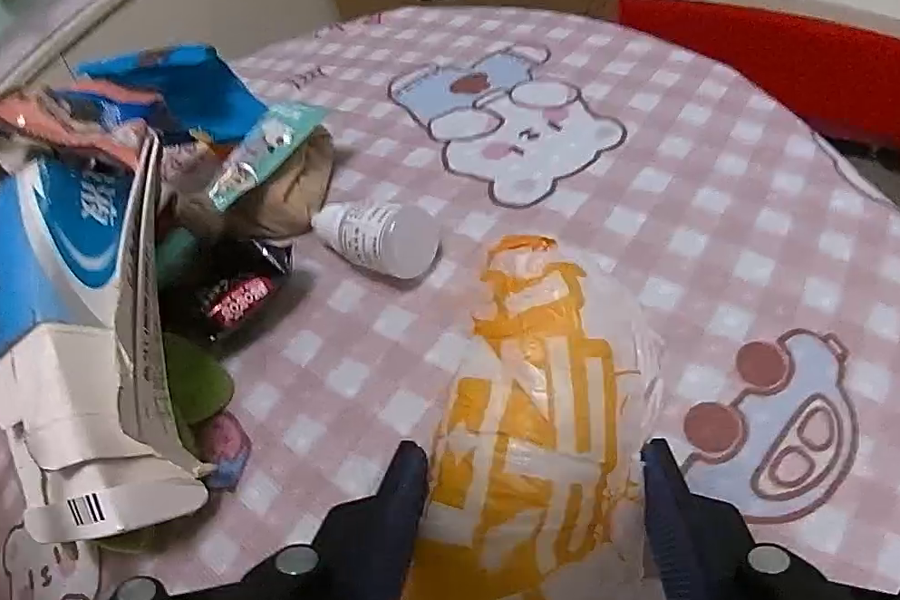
the small white bottle or the orange-and-white plastic bag farther away	The small white bottle.
dist the orange-and-white plastic bag at pixel (540, 481) to the small white bottle at pixel (386, 232)	0.105 metres.
estimated width of the small white bottle	0.024 metres.
